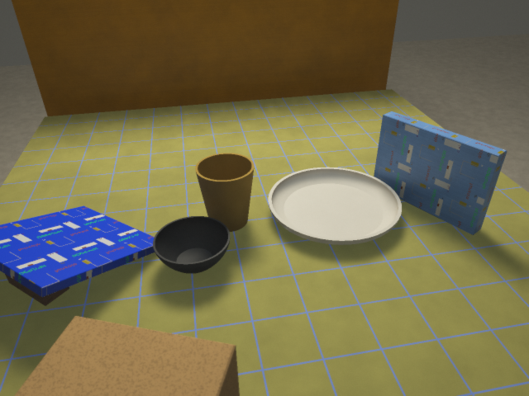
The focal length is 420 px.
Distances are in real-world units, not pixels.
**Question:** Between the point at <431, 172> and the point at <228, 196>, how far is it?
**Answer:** 10.8 inches

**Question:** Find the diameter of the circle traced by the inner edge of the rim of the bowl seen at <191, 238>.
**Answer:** 3.4 inches

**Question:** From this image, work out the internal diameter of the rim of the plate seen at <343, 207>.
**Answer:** 6.9 inches

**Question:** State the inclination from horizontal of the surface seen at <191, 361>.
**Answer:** 0 degrees

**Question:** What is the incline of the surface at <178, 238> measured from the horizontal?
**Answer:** 53 degrees

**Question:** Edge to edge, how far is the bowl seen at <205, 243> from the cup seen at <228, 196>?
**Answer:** 0.6 inches

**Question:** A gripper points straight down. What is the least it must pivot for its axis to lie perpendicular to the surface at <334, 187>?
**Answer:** 1 degree

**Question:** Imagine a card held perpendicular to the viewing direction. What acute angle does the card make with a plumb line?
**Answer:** 33 degrees

